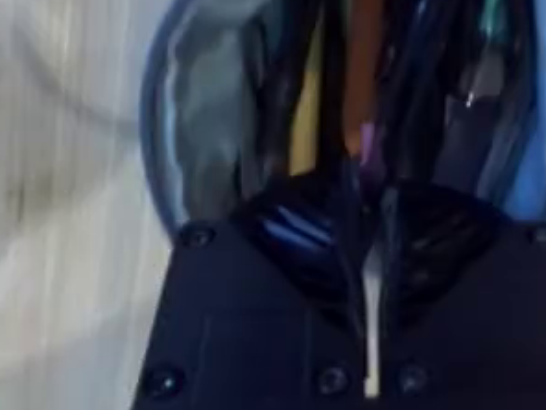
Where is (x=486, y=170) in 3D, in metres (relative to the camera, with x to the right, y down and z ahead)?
(0.066, -0.010, 0.204)

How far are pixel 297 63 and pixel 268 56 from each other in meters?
0.01

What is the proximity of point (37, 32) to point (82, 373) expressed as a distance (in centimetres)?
17.8

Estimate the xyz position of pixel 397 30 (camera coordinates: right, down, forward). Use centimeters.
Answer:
(3.8, -5.3, 20.0)

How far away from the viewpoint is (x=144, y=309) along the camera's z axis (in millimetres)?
339

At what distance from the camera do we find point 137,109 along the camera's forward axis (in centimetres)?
28.6

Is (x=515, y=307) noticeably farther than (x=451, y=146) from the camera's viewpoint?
No

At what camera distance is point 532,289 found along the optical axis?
12.9 cm

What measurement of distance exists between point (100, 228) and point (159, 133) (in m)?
0.12

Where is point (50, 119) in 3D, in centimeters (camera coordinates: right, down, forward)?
(-9.1, -3.6, 29.4)

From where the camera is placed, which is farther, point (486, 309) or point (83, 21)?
point (83, 21)

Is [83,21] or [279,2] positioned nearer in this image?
[279,2]

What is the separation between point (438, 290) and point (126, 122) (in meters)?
0.19

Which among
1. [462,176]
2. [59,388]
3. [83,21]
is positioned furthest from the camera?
[59,388]

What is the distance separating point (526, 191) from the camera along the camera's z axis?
193 millimetres

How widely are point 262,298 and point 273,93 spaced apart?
0.360ft

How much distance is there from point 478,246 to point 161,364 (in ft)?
0.23

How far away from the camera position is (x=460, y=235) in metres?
0.15

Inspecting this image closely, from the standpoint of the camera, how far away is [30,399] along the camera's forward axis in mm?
381

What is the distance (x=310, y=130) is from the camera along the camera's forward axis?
234mm

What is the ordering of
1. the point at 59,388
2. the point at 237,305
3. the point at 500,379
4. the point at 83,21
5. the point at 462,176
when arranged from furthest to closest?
the point at 59,388 → the point at 83,21 → the point at 462,176 → the point at 237,305 → the point at 500,379

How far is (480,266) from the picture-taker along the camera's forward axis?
13.7 cm

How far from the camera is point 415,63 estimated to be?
20.0 centimetres
